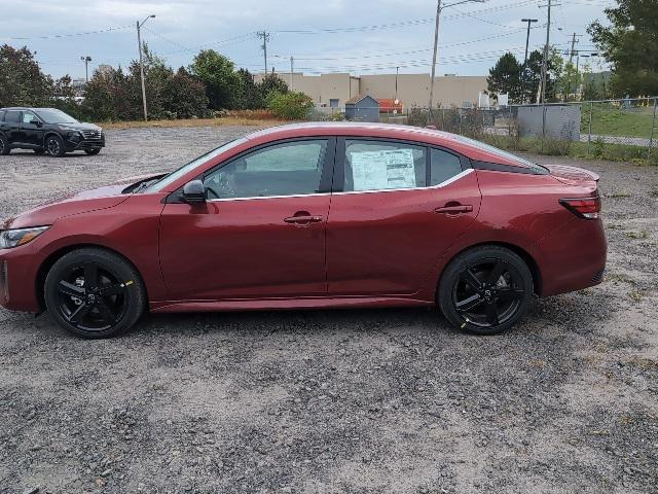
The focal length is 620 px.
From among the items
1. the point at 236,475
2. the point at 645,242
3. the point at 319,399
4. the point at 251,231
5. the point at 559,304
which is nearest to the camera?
the point at 236,475

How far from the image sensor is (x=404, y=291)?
4711mm

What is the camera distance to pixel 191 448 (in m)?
3.24

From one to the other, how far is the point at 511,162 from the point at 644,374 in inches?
70.3

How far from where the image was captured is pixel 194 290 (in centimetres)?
464

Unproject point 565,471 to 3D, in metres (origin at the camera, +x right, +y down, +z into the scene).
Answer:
(1.15, 1.09, 3.02)

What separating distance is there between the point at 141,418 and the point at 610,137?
83.0ft

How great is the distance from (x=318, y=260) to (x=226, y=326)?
97 centimetres

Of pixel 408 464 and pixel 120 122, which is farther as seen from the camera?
pixel 120 122

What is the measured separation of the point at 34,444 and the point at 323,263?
2195 millimetres

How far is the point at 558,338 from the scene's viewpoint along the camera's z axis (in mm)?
4699

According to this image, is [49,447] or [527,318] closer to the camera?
[49,447]

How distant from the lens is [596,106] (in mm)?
24047

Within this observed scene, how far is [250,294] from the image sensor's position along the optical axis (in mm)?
4656

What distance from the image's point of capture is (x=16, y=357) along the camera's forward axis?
4418 mm

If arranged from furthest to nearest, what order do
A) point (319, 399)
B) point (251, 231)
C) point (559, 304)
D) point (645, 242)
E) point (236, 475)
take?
point (645, 242)
point (559, 304)
point (251, 231)
point (319, 399)
point (236, 475)

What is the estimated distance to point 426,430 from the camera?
11.1ft

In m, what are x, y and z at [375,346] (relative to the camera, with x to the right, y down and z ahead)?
(0.34, 0.72, 4.54)

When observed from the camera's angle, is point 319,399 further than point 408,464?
Yes

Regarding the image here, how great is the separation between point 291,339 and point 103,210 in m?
1.69

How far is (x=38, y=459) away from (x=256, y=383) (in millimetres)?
1317

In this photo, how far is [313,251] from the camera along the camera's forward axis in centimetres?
455

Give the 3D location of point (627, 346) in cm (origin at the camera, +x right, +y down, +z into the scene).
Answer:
(217, 72, 454)
